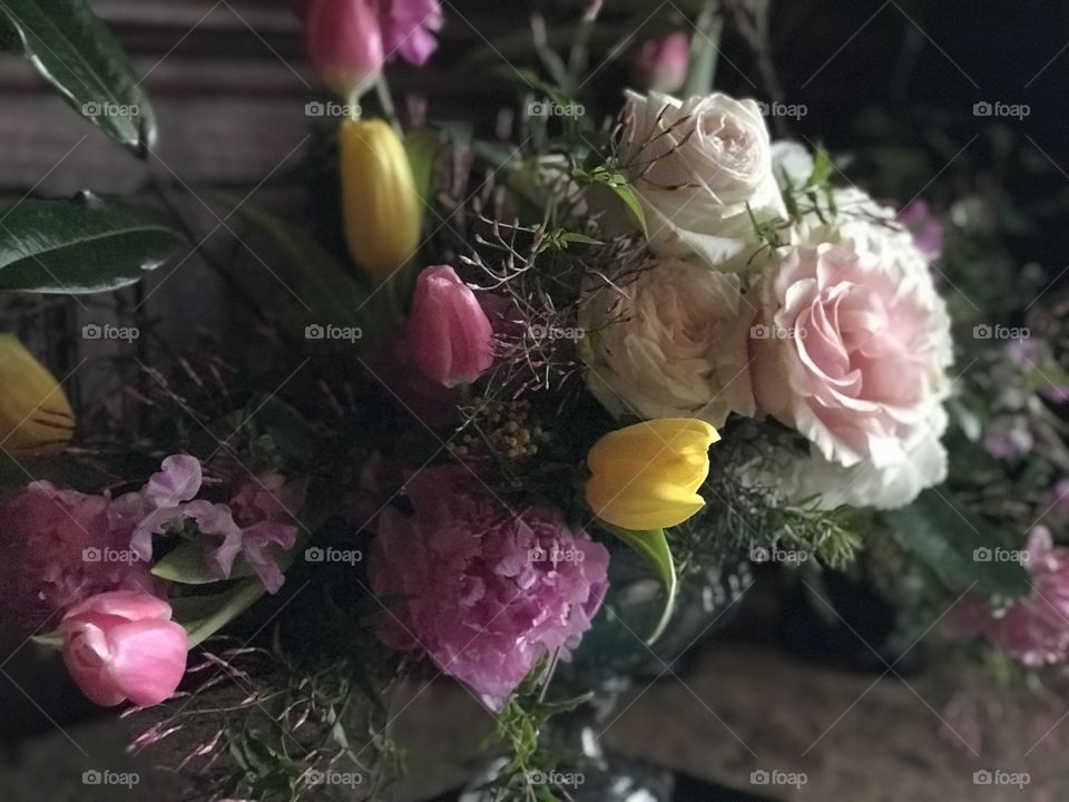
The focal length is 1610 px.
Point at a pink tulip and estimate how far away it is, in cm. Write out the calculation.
Location: (124, 648)
Edge pixels: (61, 623), (183, 673)
Size in pixels = sqrt((183 - 61)**2 + (673 - 623)**2) = 132 px
Actual size ~ 5.0 cm
Distance = focal length * actual size / size in pixels = 1610 * 5.0 / 132 = 61.0 cm
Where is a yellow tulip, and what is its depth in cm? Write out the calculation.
Location: (379, 198)
Edge pixels: (368, 120), (389, 277)
Size in pixels = sqrt((389 - 368)**2 + (277 - 120)**2) = 158 px
Actual size ~ 7.6 cm
Distance = focal length * actual size / size in pixels = 1610 * 7.6 / 158 = 77.4 cm
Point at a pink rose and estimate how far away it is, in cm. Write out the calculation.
Location: (857, 365)
Edge pixels: (815, 247), (906, 501)
Size in pixels = sqrt((906 - 815)**2 + (501 - 247)**2) = 270 px
Actual size ~ 11.8 cm
Distance = focal length * actual size / size in pixels = 1610 * 11.8 / 270 = 70.4 cm
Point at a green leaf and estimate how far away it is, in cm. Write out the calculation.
Location: (958, 546)
Edge pixels: (894, 510), (1028, 592)
Size in pixels = sqrt((1028 - 894)**2 + (592 - 510)**2) = 157 px
Actual size ~ 8.0 cm
Distance = focal length * actual size / size in pixels = 1610 * 8.0 / 157 = 82.0 cm
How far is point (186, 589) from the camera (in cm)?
67.6
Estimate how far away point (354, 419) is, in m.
0.74
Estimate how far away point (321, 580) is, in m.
0.72
